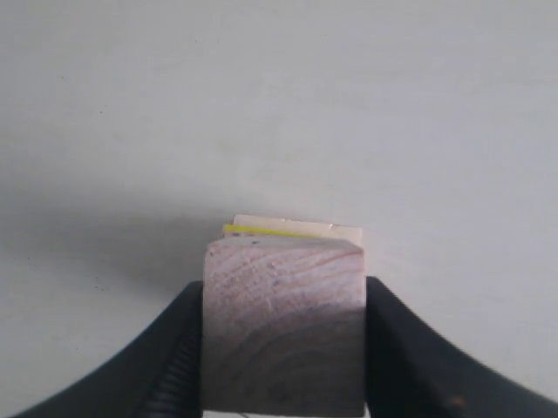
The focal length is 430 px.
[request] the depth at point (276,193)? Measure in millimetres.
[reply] Depth: 351 millimetres.
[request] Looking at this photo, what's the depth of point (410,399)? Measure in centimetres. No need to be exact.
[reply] Its depth is about 7 centimetres.
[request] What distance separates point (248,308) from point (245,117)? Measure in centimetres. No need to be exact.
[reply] That's roughly 28 centimetres.
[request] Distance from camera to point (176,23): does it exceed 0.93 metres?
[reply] nope
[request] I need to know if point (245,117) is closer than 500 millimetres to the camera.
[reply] yep
